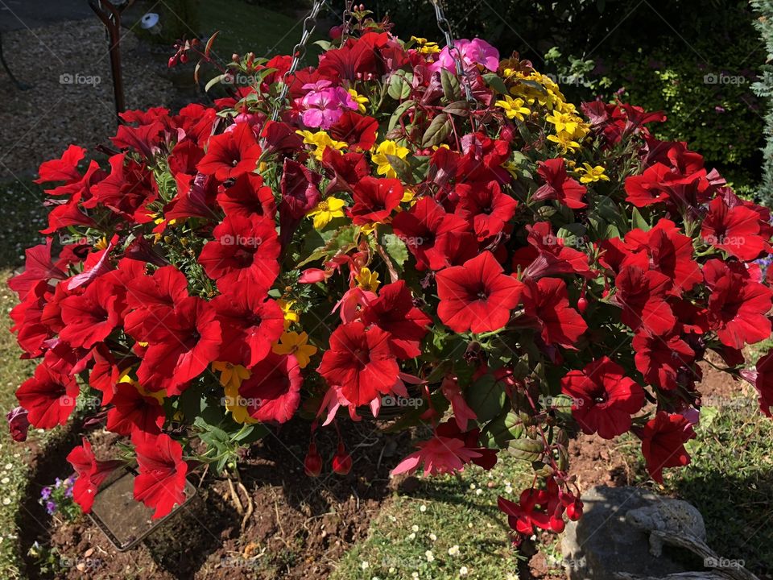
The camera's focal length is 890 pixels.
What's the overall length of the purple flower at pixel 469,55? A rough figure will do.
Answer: About 3 inches
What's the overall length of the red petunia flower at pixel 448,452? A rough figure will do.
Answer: About 3 inches
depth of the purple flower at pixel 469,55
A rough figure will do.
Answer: About 34 inches
